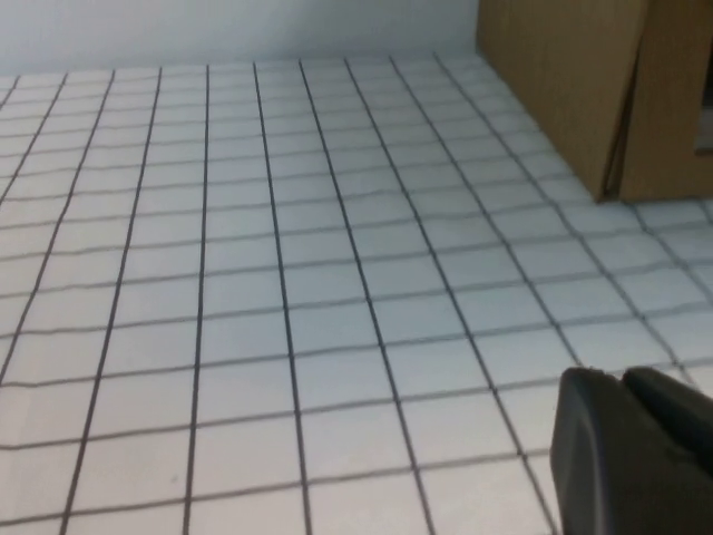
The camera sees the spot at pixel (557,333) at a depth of 0.389 metres.
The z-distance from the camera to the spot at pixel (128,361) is 0.384 metres.
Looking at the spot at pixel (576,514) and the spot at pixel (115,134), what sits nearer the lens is the spot at pixel (576,514).
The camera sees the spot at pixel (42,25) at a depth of 0.753 metres.
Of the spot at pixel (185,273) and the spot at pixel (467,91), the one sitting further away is the spot at pixel (467,91).
